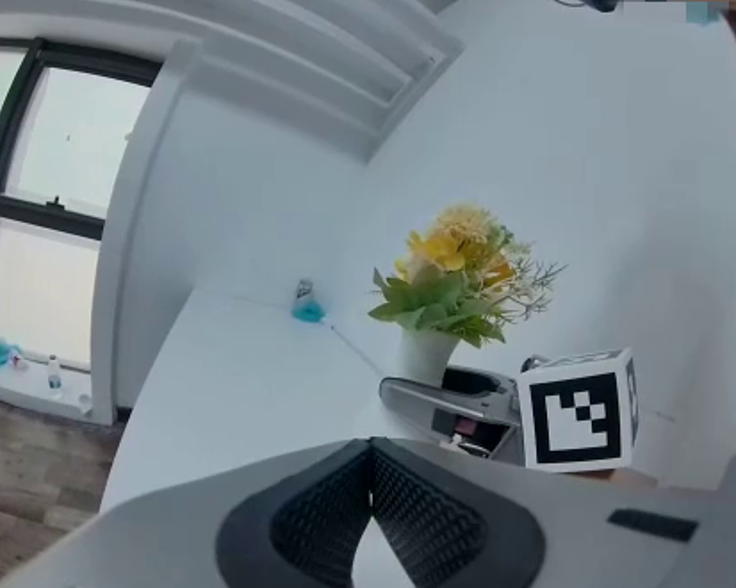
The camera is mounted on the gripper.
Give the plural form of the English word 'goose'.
The plural of 'goose' is 'geese'.
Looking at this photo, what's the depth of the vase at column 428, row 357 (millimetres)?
219 mm.
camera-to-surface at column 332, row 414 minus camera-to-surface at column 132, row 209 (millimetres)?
-293 mm.
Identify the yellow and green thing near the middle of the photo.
It is a bunch of flowers with green leaves.
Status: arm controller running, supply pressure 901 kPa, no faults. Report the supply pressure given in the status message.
The supply pressure is 901 kPa.
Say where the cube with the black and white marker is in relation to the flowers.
The cube is to the right of the flowers and lower down.
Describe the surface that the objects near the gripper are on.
A smooth white tabletop
